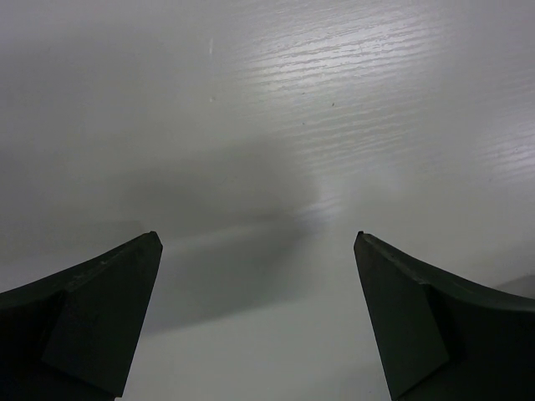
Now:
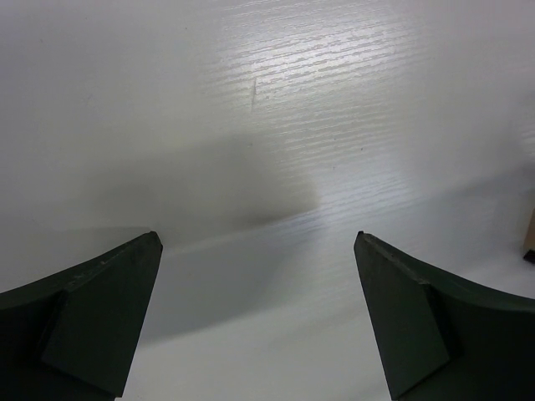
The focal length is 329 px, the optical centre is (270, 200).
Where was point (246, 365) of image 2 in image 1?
[221, 331]
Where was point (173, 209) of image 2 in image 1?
[137, 163]
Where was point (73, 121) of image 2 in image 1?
[34, 72]
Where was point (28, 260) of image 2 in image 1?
out of view
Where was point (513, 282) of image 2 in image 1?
[516, 258]
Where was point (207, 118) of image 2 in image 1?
[165, 70]
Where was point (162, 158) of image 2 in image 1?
[123, 111]
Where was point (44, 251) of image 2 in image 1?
[14, 203]
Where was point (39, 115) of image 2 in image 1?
[0, 66]
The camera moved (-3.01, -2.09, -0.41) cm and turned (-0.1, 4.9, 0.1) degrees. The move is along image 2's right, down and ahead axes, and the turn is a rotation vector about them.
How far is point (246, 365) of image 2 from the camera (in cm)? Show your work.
Same point in image 1: (221, 331)
Lens distortion: small
With the camera's turn undone = (221, 331) rotated by (0.1, -4.9, -0.1) degrees = (192, 333)
Disparity in x = 192 − 246 = -54 px
Pixels from centre = 192 − 270 = -78 px
Depth = (focal length × move right − pixels from centre × move ahead) ÷ disparity = (329 × (-3.01) − (-78) × (-0.41)) ÷ (-54) = (-990.29 − 31.98) ÷ (-54) = -1022.27 ÷ (-54) = 18.9 cm
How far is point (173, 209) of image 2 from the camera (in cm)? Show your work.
Same point in image 1: (137, 163)
Lens distortion: small
With the camera's turn undone = (137, 163) rotated by (0.1, -4.9, -0.1) degrees = (103, 161)
Disparity in x = 103 − 173 = -70 px
Pixels from centre = 103 − 270 = -167 px
Depth = (focal length × move right − pixels from centre × move ahead) ÷ disparity = (329 × (-3.01) − (-167) × (-0.41)) ÷ (-70) = (-990.29 − 68.47) ÷ (-70) = -1058.76 ÷ (-70) = 15.1 cm
